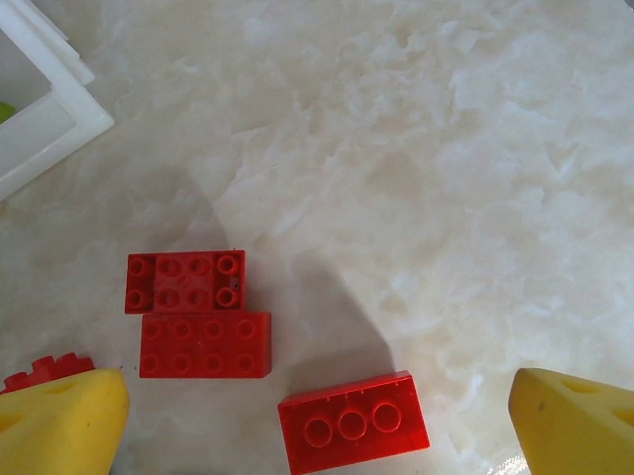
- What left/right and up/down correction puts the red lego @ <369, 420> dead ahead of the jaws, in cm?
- 2.4 centimetres to the right; 8.0 centimetres down.
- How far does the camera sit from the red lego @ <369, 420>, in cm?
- 17.9 centimetres.
